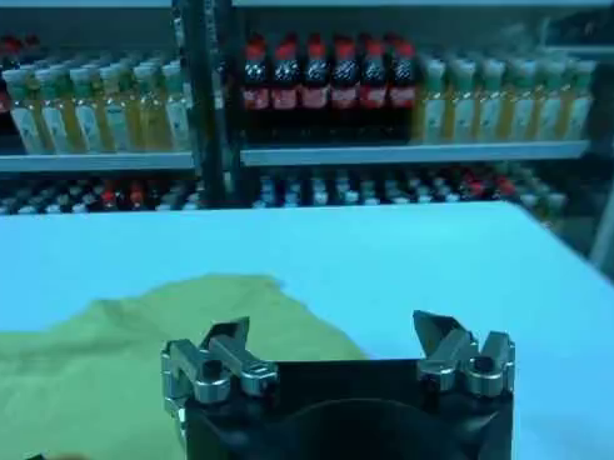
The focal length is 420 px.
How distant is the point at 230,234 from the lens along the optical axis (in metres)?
0.480

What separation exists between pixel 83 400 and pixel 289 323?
0.152 meters

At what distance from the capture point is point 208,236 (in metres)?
0.474

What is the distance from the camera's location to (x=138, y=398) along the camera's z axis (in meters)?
0.283

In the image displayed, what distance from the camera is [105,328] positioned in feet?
1.112

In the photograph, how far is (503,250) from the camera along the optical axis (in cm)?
43.9

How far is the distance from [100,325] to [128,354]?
1.72 inches

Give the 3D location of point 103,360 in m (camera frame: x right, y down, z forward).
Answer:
(-0.152, 0.097, 0.312)

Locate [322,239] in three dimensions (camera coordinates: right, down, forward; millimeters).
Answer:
(17, 11, 466)

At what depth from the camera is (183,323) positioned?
0.347 m

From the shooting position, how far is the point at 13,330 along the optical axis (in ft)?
1.125

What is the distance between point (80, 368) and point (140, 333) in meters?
0.048

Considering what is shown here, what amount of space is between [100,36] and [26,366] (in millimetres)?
896

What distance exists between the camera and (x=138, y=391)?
0.946 ft

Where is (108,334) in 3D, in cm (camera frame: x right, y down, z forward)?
(-15.8, 8.3, 33.4)

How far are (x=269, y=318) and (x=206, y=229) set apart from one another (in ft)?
0.613

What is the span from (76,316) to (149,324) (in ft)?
0.205

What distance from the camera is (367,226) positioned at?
0.491 meters
